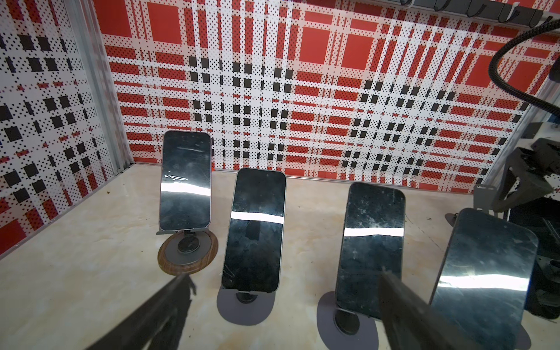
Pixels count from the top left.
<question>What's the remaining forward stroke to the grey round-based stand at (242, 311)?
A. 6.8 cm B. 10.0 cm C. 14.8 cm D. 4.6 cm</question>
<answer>B</answer>
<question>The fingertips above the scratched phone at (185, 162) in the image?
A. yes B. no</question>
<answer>B</answer>
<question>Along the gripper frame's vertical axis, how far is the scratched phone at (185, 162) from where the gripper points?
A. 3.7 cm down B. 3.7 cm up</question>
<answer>A</answer>
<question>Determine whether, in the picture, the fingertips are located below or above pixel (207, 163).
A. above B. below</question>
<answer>B</answer>
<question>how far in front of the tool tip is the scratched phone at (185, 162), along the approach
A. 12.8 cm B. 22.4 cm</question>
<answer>B</answer>
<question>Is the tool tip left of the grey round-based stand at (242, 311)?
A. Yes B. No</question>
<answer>B</answer>
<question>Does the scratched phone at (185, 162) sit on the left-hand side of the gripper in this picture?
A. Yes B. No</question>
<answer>A</answer>
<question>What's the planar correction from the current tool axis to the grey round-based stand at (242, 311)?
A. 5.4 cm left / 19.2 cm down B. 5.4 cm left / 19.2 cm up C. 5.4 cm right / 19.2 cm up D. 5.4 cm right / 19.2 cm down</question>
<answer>A</answer>
